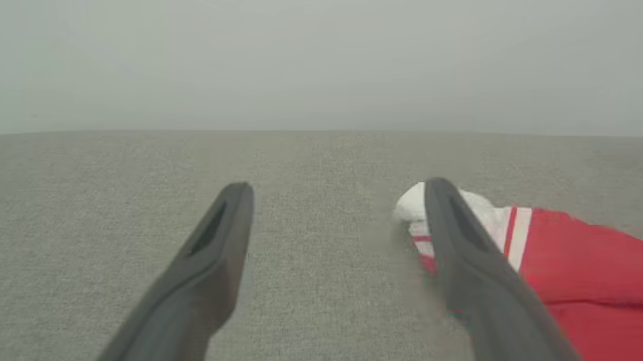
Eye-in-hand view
Prompt: Please give distance of the point at (603, 304) from the point at (492, 195).
[a] 0.075 m
[b] 0.041 m
[c] 0.135 m
[d] 0.023 m
Response: c

Prompt: Please determine how far apart the point at (529, 72) and the point at (578, 13) are.
[a] 0.175 m
[b] 0.103 m
Response: b

Prompt: How far away from the viewer does the point at (492, 195) sit?
[a] 0.359 m
[b] 0.693 m
Response: a

Prompt: How far is the point at (169, 234) away from the point at (630, 271)?
[a] 0.200 m
[b] 0.299 m
Response: b

Prompt: Is the point at (228, 70) located more distant from the camera compared to the point at (603, 304)?
[a] Yes
[b] No
Response: a

Prompt: How much more depth does the point at (578, 13) have than the point at (630, 271)?
[a] 0.335 m
[b] 0.175 m
[c] 0.642 m
Response: a

Prompt: At what distance from the camera does the point at (169, 234) appear?
[a] 0.595 m
[b] 0.319 m
Response: b

Prompt: Estimate the camera's range to the point at (529, 72).
[a] 0.623 m
[b] 0.192 m
[c] 1.122 m
[d] 0.345 m
Response: a

